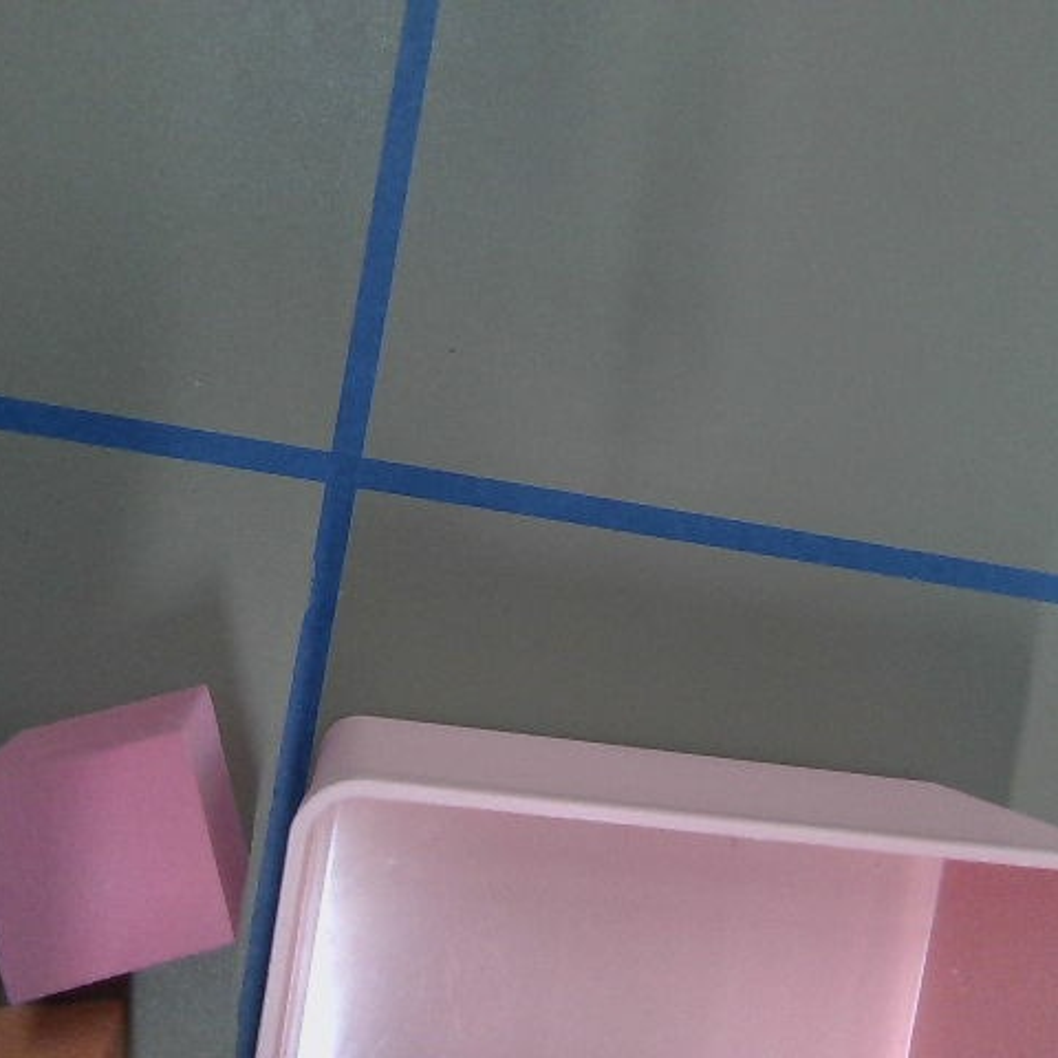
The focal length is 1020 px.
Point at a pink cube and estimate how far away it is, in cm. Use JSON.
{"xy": [102, 840], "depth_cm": 26.4}
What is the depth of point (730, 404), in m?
0.34
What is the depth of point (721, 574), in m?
0.35
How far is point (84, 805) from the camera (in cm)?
26.3
